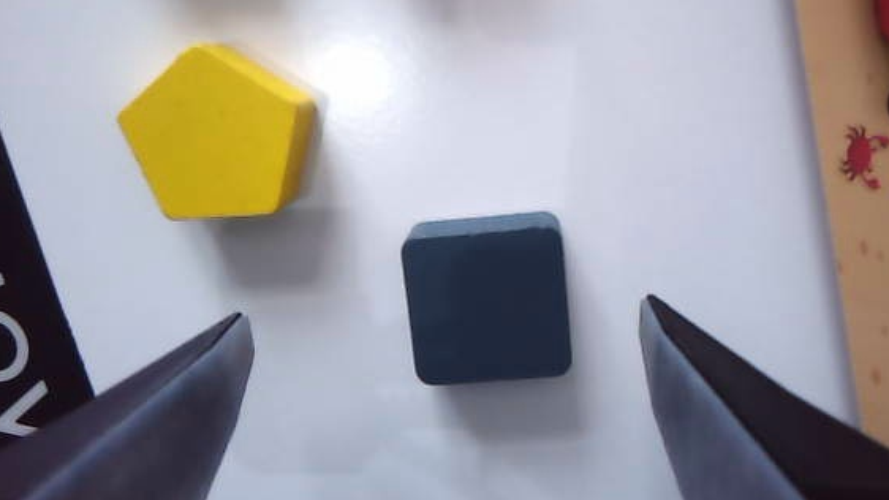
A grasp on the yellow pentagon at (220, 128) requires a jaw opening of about 3.2 centimetres.
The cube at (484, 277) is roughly 2.9 centimetres across.
